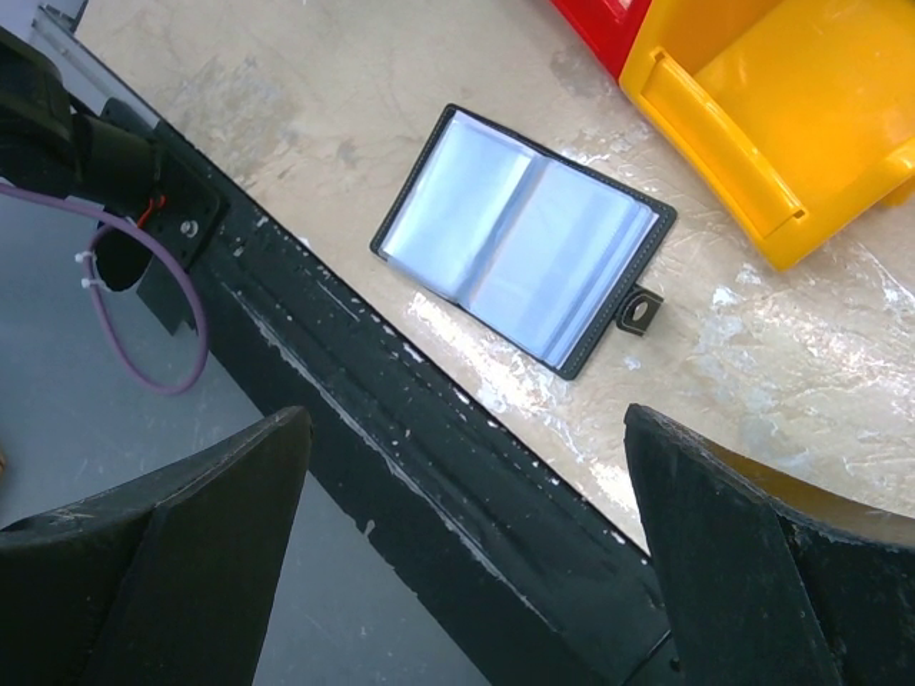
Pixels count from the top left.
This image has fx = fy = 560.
The card holder — how wide is it in reality?
A: 6in
B: 4in
=> B: 4in
Give the depth of the yellow bin relative to the camera.
A: 19in
B: 10in
C: 6in
D: 3in
=> B: 10in
Find the distance between the card holder and the camera.
A: 12in
B: 6in
C: 25in
D: 3in
=> A: 12in
